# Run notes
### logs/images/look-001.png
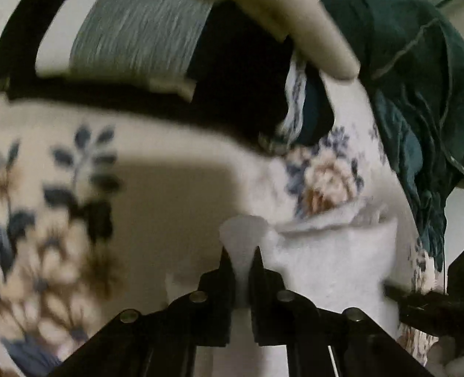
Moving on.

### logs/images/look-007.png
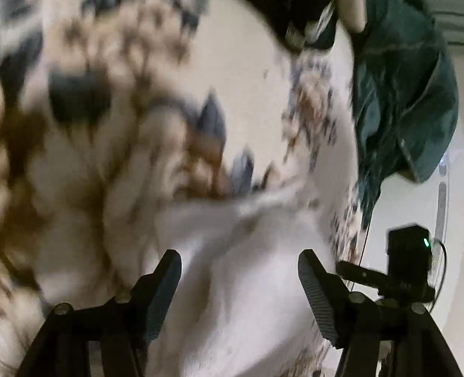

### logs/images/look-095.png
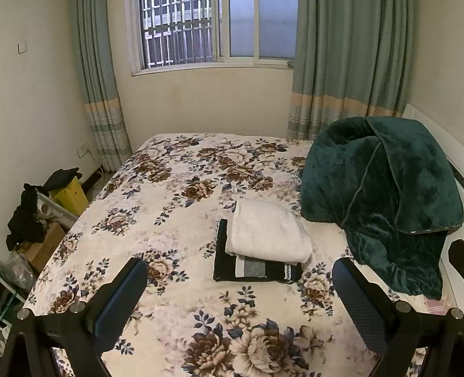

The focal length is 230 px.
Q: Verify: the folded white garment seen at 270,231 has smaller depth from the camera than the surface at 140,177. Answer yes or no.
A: Yes
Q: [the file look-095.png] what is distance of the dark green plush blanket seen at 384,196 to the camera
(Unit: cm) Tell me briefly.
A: Close to 79.5 cm.
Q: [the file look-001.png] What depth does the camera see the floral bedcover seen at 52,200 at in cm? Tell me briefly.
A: Roughly 12.8 cm from the viewpoint.
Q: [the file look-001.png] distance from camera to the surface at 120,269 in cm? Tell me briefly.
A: That's 14.0 cm.
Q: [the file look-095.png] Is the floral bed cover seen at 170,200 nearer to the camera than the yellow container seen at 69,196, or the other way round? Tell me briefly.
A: Going with the floral bed cover.
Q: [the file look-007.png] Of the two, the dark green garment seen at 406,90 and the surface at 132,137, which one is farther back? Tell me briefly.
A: The more distant is the dark green garment seen at 406,90.
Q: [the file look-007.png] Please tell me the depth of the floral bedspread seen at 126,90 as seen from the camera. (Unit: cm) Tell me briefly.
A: Estimated at 12.7 cm.
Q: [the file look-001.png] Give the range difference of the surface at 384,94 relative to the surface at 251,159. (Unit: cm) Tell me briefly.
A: Roughly 12.9 cm farther from the camera.
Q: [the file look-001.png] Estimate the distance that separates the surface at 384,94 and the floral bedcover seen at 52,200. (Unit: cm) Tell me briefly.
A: Best guess: 54.0 cm.
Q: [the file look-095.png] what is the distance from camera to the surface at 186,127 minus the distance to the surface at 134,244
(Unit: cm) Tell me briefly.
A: by 94.2 cm
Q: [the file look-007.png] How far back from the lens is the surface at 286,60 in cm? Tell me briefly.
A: It's roughly 26.1 cm from the lens.
